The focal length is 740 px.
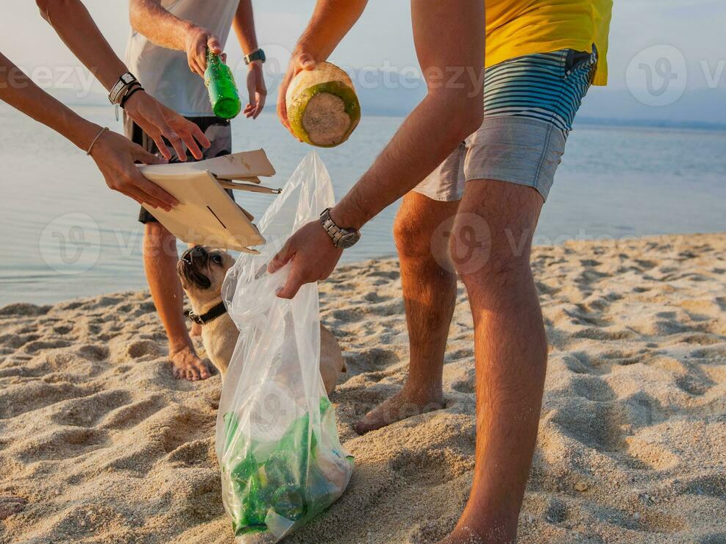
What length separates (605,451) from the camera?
7.83ft

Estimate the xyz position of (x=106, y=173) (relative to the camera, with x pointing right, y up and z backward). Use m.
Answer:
(-0.64, 0.25, -1.82)

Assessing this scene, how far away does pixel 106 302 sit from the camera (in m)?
5.01

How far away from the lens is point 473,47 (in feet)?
5.44

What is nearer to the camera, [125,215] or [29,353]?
[29,353]

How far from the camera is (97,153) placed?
5.93 ft

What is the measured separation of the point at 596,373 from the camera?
3086mm

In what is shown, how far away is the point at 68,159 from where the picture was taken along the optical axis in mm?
11414

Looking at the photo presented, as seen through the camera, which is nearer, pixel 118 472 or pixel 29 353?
pixel 118 472

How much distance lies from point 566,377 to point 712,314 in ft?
5.63

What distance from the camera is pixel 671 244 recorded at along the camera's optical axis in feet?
24.5

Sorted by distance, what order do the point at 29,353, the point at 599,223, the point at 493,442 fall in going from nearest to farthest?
the point at 493,442 < the point at 29,353 < the point at 599,223

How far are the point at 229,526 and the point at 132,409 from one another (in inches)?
43.2

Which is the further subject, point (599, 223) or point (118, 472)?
point (599, 223)

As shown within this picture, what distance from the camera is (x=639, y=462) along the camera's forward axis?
2.28 meters

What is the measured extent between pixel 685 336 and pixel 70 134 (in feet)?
9.90

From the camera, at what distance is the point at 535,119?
1.85 m

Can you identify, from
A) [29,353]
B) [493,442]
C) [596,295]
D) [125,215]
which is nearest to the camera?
[493,442]

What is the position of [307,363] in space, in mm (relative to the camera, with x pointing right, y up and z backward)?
(-156, -257, -2084)

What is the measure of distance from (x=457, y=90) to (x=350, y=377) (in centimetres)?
185

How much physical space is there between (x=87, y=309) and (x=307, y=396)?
10.6 ft

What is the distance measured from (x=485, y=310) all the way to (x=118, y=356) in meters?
2.43

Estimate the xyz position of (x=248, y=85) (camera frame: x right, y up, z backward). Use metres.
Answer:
(-0.55, 0.90, -3.57)
